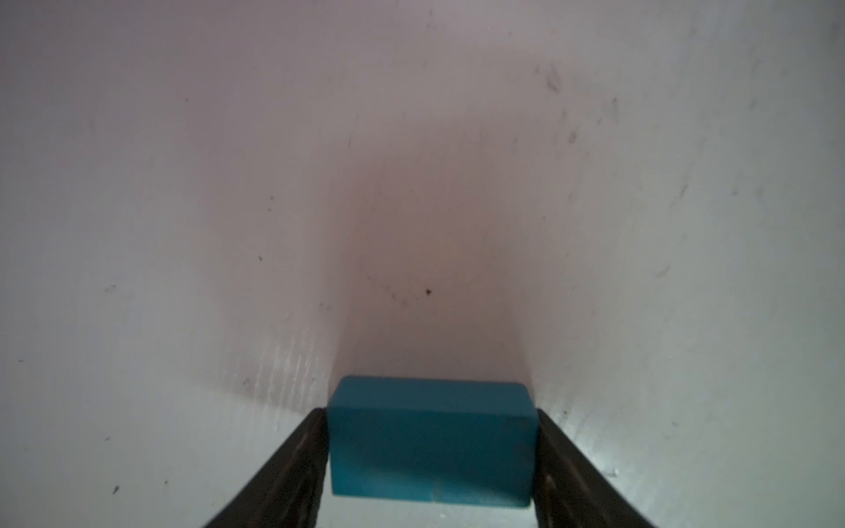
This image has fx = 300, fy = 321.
The gap between the jaw tips and the blue block at column 431, row 457 is about 0.5 inches.
